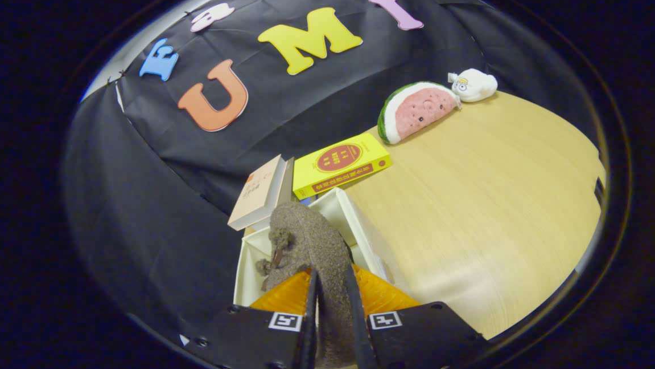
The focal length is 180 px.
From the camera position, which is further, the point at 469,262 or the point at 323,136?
the point at 323,136

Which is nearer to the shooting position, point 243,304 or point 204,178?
point 243,304

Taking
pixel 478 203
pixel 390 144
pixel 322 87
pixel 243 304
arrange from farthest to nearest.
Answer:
pixel 322 87 > pixel 390 144 > pixel 478 203 > pixel 243 304

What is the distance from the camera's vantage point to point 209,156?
738mm

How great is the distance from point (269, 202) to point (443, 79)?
100.3cm

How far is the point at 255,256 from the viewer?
27.1 cm

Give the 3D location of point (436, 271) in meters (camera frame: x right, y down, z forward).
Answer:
(0.169, 0.158, 0.217)

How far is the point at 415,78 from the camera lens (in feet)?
2.086

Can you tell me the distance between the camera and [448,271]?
20.6cm

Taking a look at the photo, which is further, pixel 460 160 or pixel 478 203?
pixel 460 160

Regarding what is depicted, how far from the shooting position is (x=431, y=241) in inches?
10.36

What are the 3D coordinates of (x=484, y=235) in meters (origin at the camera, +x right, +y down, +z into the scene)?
(0.261, 0.098, 0.209)

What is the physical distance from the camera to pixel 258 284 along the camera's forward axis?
9.02 inches

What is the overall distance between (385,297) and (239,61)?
89.2 centimetres

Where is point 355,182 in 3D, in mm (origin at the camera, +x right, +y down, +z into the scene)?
(73, -9, 491)

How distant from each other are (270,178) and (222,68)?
62.2 centimetres

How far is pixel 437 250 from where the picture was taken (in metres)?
0.245

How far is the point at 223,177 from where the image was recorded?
0.824m

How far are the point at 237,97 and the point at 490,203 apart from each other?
0.910m

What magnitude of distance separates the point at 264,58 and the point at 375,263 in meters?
0.831

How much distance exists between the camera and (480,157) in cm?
31.9

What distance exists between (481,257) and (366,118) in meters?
0.730

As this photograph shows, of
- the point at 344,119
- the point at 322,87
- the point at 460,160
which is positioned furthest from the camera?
the point at 344,119
